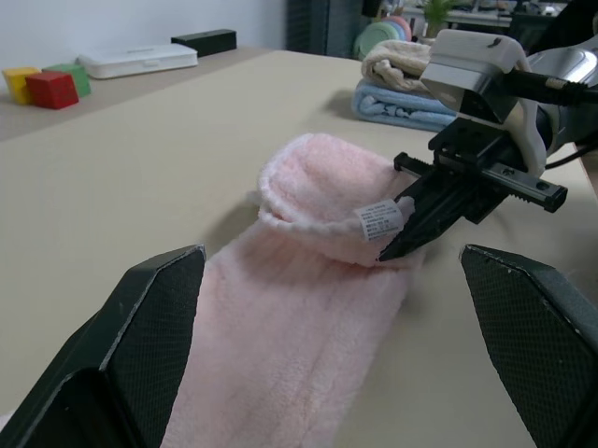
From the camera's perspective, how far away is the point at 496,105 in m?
0.21

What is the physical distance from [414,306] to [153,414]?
0.18 m

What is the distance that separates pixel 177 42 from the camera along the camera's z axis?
760 mm

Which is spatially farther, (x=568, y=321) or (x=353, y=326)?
(x=353, y=326)

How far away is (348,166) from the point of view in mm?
299

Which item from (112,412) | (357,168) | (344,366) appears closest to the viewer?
(112,412)

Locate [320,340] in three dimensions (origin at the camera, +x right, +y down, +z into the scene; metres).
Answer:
(0.012, 0.060, 0.196)

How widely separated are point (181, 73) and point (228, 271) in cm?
58.3

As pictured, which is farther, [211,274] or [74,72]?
[74,72]

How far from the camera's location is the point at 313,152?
11.84 inches

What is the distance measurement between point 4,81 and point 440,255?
68.1 centimetres

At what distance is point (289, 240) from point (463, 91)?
0.456 feet

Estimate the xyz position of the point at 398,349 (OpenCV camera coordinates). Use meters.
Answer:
(0.052, 0.065, 0.194)

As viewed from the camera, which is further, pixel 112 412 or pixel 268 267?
pixel 268 267

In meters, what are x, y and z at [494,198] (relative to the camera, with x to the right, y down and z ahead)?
(0.130, -0.019, 0.244)

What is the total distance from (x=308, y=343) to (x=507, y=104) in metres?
0.18

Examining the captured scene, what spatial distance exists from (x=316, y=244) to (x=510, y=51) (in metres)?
0.15

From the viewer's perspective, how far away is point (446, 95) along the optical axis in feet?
0.75

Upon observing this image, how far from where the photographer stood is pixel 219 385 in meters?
0.17

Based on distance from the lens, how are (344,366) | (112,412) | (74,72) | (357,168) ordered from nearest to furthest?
(112,412)
(344,366)
(357,168)
(74,72)

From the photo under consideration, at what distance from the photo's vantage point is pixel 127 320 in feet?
0.20

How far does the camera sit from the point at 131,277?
0.07m

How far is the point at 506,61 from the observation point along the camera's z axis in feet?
0.63
